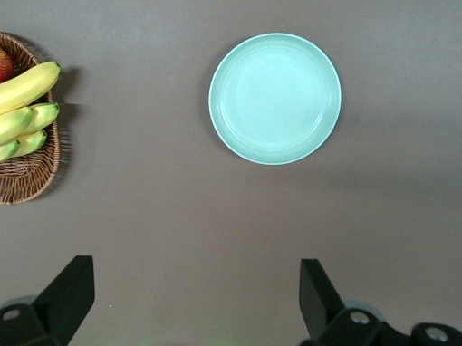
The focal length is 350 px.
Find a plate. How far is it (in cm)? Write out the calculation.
Location: (275, 90)
Opposite edges: (208, 98), (341, 98)
Size in the image = 341 - 208 = 133 px
Physical size: about 20.0 cm
Distance = focal length * physical size / size in the image = 350 * 20.0 / 133 = 52.6 cm
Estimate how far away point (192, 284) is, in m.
0.64
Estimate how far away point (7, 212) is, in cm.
61.6
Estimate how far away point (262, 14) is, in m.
0.53
